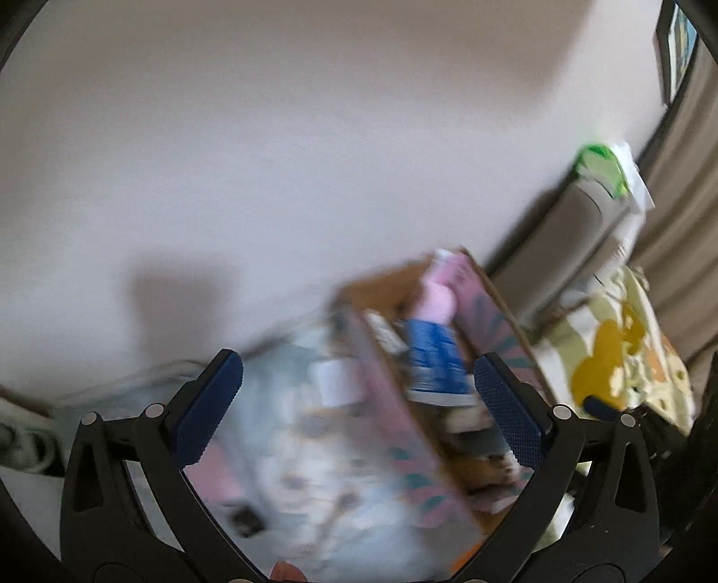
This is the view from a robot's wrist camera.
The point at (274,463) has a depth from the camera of 27.7 cm.
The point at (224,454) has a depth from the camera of 26.9 cm.
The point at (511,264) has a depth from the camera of 51.3 cm.
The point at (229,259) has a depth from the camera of 20.1 cm.
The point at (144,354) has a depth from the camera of 23.7 cm.
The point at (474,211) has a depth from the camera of 32.4 cm.
